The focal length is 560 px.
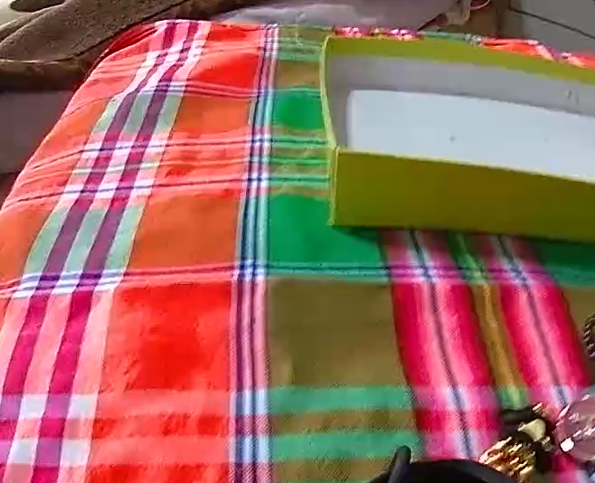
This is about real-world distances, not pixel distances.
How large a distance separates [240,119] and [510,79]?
16.6cm

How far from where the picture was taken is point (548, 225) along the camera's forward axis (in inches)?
8.45

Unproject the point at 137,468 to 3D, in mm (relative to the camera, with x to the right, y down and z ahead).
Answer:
(-45, 59, 138)

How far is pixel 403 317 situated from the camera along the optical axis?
0.596 ft

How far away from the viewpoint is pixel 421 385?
6.36 inches

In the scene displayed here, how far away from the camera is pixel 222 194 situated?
0.780ft

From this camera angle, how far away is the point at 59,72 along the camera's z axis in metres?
0.440

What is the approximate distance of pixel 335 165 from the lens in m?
0.205

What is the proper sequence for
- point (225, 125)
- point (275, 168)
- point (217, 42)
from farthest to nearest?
1. point (217, 42)
2. point (225, 125)
3. point (275, 168)

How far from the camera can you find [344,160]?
20.3cm

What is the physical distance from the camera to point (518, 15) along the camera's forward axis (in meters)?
0.925

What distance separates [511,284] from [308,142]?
12.6cm

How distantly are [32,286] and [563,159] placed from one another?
0.854ft

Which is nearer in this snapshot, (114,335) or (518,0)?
(114,335)

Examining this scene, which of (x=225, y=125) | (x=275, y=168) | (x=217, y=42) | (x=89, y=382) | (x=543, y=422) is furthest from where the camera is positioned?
(x=217, y=42)

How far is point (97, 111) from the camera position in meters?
0.307

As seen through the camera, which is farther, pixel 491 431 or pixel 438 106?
pixel 438 106

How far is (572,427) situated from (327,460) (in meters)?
0.074

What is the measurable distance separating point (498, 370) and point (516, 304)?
3.2 cm

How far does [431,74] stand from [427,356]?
0.700 feet

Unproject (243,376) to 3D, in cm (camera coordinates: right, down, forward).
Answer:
(-1.6, 4.0, 16.3)

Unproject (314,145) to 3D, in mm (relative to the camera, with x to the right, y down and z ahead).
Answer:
(8, -48, 275)

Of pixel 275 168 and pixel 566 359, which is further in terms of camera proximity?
pixel 275 168
